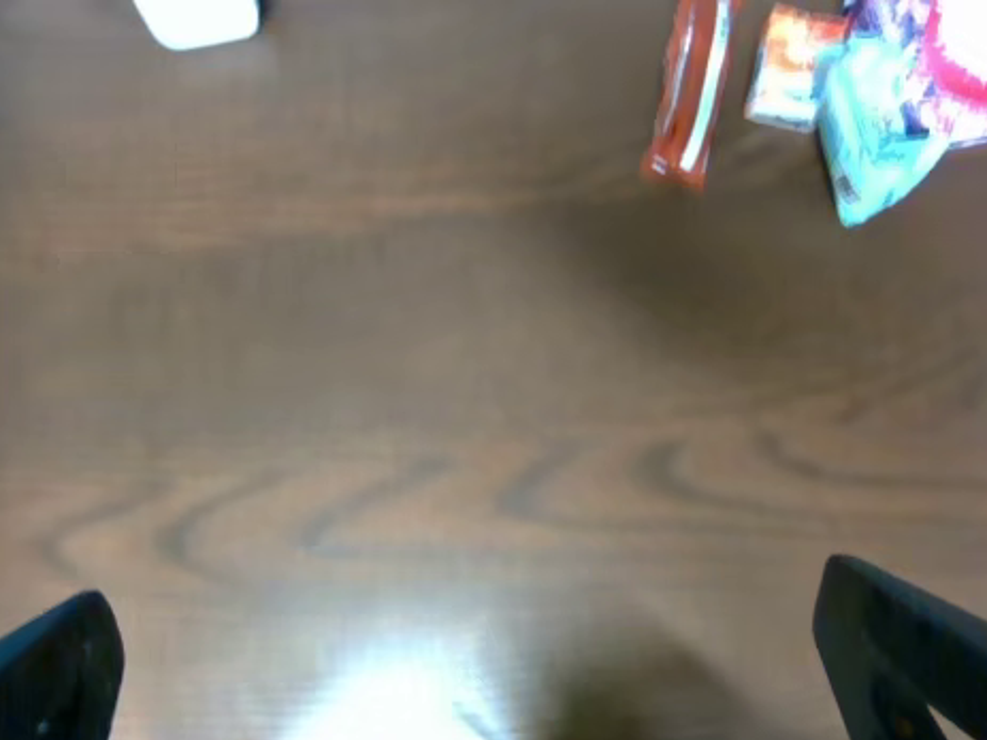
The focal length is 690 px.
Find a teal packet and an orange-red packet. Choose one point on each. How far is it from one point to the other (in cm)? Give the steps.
Teal packet: pixel (881, 148), depth ≈ 42.9 cm
Orange-red packet: pixel (700, 35), depth ≈ 49.8 cm
Offset in the image plane ≈ 13.7 cm
Depth offset = 49.8 − 42.9 = 6.9 cm
Total distance = √(offset in the image plane² + depth offset²) = √(13.7² + 6.9²) = 15.3 cm
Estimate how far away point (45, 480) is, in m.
0.50
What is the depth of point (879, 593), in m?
0.08
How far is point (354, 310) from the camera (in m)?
0.50
